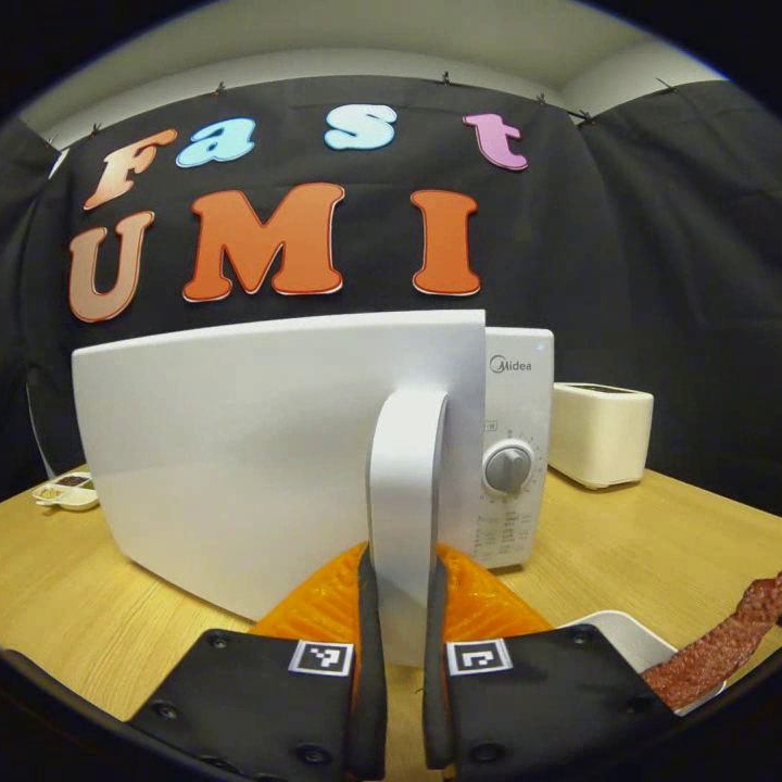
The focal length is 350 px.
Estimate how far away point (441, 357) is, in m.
0.127
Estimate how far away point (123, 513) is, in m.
0.198
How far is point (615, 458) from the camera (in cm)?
42.7
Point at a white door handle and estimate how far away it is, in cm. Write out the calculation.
Location: (405, 511)
Opposite edges: (368, 522), (436, 527)
Span in the image = sqrt((436 - 368)^2 + (527 - 522)^2) = 68 px
Physical span: about 2.2 cm
Distance = focal length * physical span / span in the image = 350 * 2.2 / 68 = 11.3 cm
